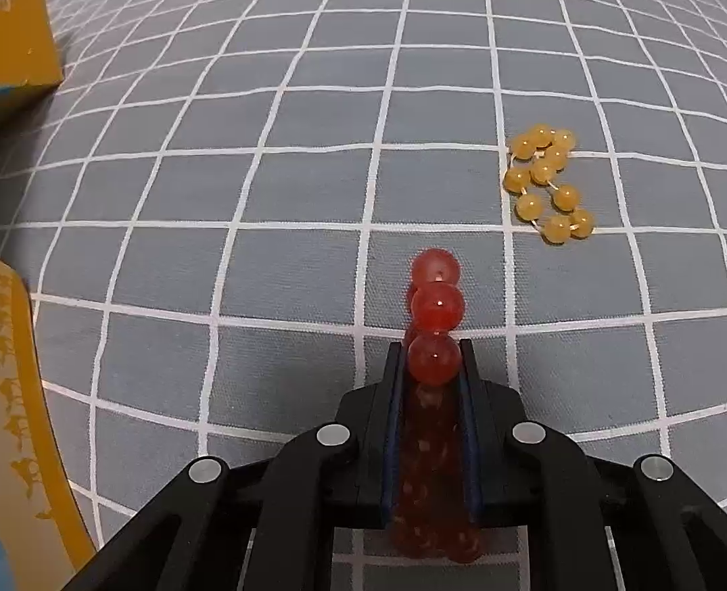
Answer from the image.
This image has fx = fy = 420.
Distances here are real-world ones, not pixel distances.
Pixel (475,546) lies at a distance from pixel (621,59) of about 241 millimeters.
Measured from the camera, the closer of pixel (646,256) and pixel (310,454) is pixel (310,454).
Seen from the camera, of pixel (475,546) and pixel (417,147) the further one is pixel (417,147).
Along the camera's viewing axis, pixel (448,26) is 188 millimeters out.
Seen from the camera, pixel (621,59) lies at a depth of 170 millimeters.
